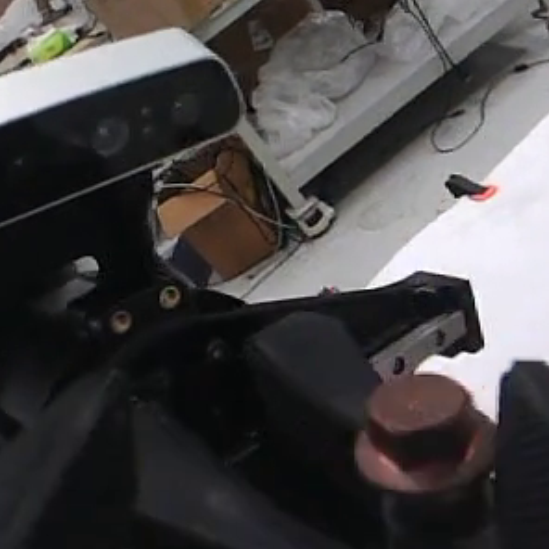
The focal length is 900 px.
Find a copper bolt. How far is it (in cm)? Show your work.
Location: (425, 444)
Endpoints: (425, 375), (425, 492)
Size in the image = 492 - 375 = 117 px
Actual size: about 1.7 cm
Depth = focal length * actual size / size in the image = 900 * 1.7 / 117 = 13.1 cm
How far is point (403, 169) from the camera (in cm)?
301.3
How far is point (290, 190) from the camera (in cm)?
306.0
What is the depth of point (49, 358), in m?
0.221
